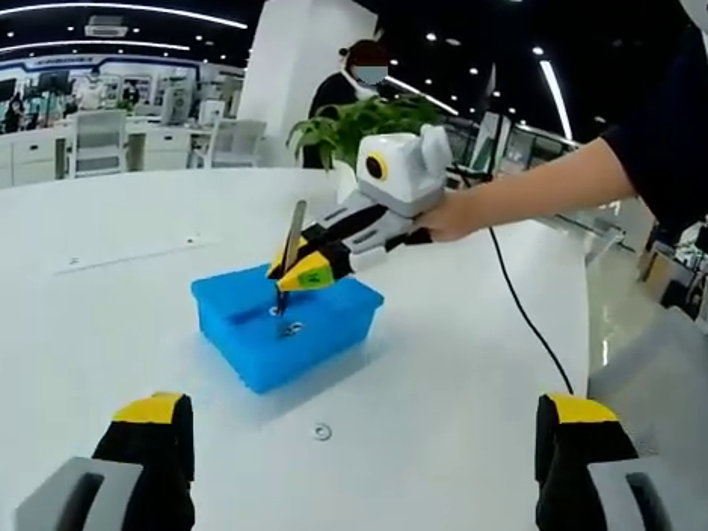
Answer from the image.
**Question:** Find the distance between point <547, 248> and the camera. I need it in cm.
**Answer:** 102.4 centimeters

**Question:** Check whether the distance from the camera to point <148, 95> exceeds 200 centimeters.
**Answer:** Yes

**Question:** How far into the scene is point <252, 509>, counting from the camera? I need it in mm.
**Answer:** 151 millimeters

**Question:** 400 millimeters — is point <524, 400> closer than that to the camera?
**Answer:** Yes

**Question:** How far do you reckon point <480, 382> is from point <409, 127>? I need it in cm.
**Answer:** 57.1 centimeters

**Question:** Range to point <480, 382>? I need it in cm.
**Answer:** 31.4 centimeters

